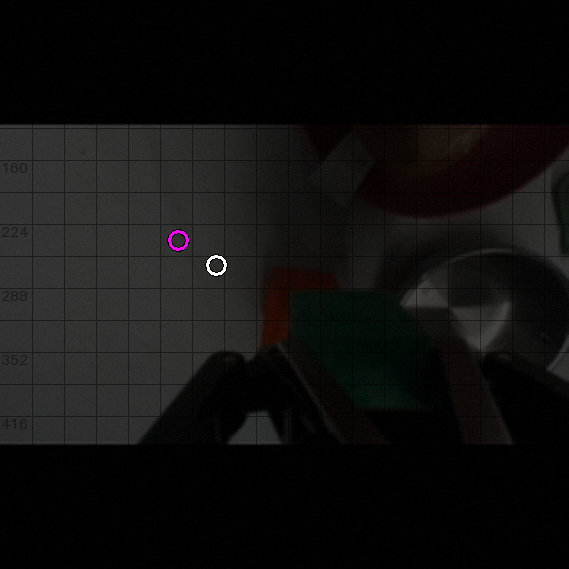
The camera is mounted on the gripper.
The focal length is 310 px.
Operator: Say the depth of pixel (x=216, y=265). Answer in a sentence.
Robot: The camera is 10.6 inches from pixel (x=216, y=265).
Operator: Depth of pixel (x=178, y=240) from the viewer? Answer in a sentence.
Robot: Its depth is about 10.3 inches.
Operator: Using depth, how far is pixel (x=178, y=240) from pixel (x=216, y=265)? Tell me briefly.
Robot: Approximately 1.5 inches.
